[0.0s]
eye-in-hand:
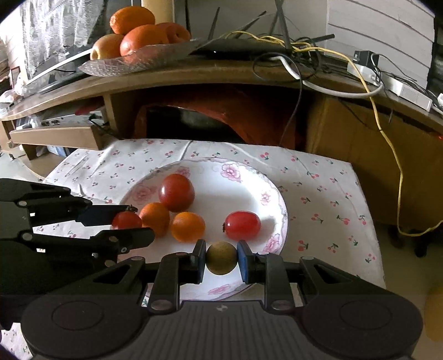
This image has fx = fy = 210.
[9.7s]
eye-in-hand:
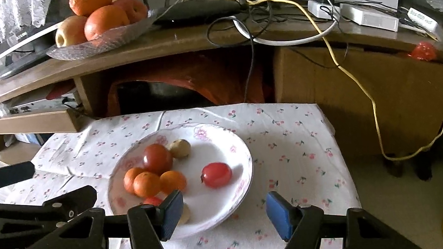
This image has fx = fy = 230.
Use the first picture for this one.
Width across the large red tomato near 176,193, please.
approx. 3.8 cm
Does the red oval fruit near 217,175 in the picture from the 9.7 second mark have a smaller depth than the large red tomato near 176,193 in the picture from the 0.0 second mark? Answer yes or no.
no
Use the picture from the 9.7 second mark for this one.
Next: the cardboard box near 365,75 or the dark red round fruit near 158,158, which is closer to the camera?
the dark red round fruit
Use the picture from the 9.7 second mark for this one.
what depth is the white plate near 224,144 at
approx. 31.5 cm
